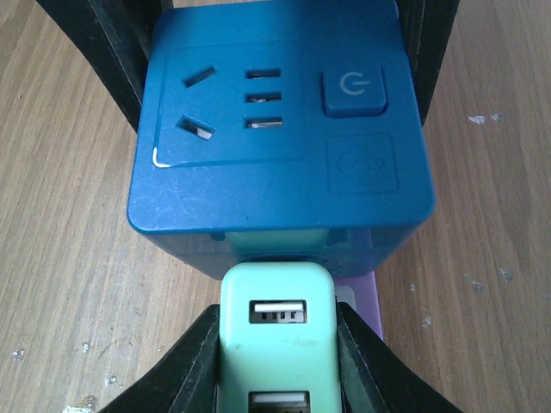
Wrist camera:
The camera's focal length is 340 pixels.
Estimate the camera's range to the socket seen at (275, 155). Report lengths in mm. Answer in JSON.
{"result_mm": 66}
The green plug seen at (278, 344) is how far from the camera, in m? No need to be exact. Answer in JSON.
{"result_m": 0.07}
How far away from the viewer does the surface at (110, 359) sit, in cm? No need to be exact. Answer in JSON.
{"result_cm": 14}
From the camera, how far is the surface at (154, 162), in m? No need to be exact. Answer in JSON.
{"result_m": 0.07}
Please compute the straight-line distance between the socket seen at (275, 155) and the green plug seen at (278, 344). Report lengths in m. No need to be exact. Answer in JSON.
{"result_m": 0.04}
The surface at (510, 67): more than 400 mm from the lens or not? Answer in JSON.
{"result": false}
